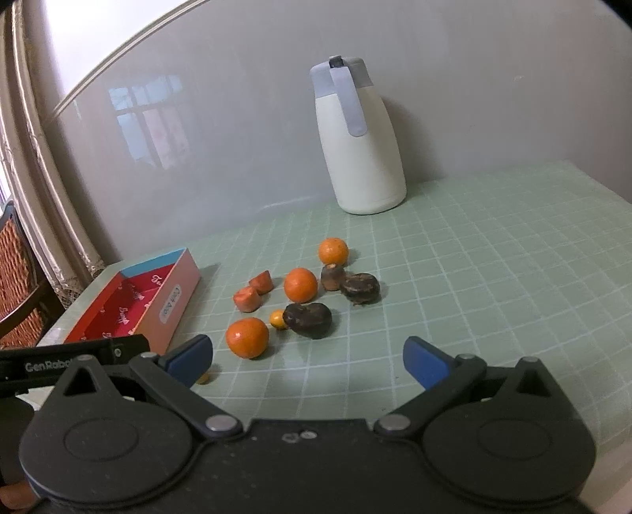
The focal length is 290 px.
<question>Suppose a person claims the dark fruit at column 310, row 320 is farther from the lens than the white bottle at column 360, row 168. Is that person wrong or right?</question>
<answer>wrong</answer>
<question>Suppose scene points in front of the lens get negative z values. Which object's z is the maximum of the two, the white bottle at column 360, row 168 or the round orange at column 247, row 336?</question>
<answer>the round orange</answer>
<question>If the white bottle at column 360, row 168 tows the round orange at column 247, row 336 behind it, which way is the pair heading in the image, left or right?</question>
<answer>right</answer>
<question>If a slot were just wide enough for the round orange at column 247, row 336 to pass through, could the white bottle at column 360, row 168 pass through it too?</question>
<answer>no</answer>
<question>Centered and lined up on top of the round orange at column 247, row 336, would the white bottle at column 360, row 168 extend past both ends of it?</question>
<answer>yes</answer>
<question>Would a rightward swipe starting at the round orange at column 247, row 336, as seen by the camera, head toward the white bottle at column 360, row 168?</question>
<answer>yes</answer>
